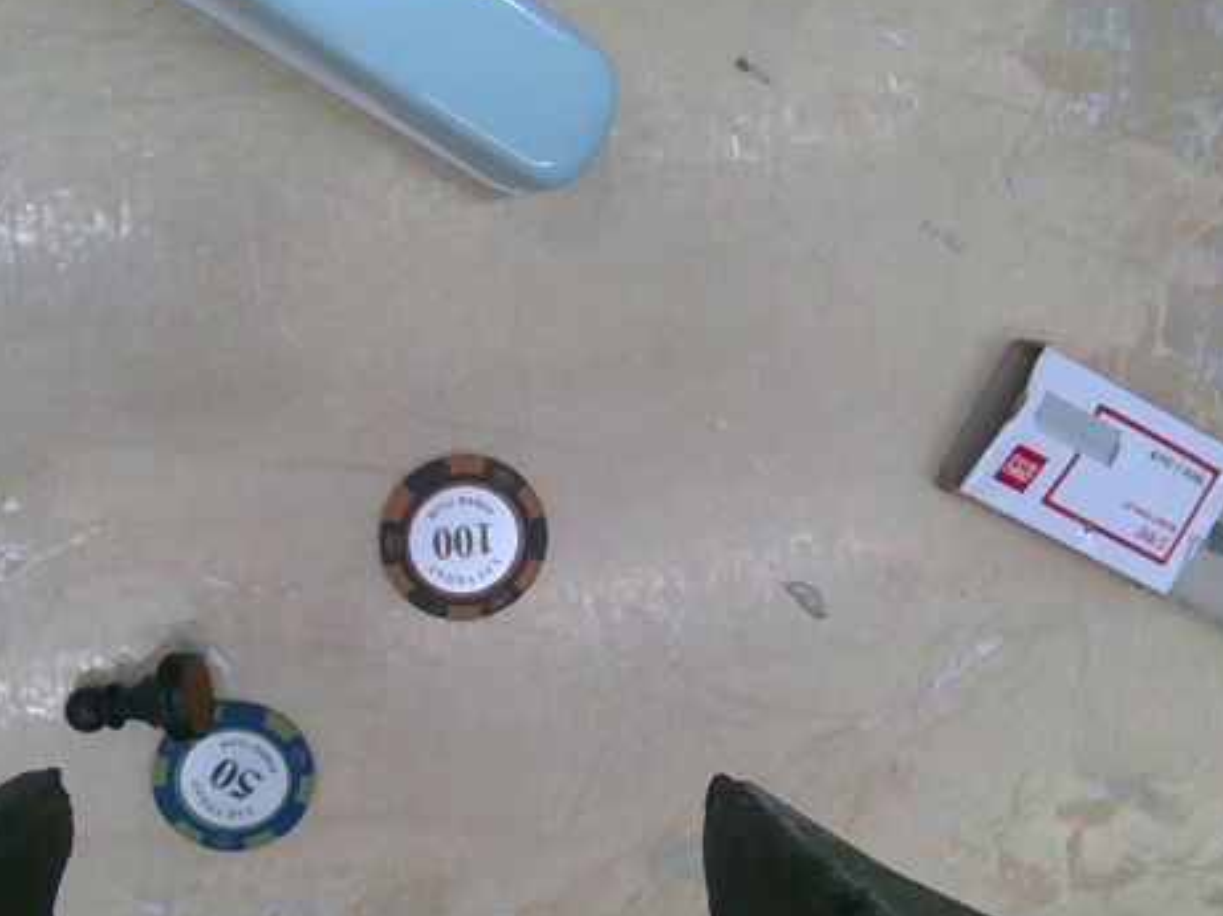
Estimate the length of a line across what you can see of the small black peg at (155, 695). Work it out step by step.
Physical span ≈ 3.4 cm
Opposite edges: (70, 695), (213, 695)
Span in pixels = 213 - 70 = 143 px
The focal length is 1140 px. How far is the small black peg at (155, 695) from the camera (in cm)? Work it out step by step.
Distance from the camera = focal length · physical span / span in pixels = 1140 · 3.4 / 143 = 27.1 cm
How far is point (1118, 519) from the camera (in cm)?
28.0
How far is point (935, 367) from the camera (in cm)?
27.4
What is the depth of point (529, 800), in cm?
29.7
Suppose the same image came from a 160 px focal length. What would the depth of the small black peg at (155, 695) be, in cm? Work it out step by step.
Distance from the camera = focal length · physical span / span in pixels = 160 · 3.4 / 143 = 3.8 cm
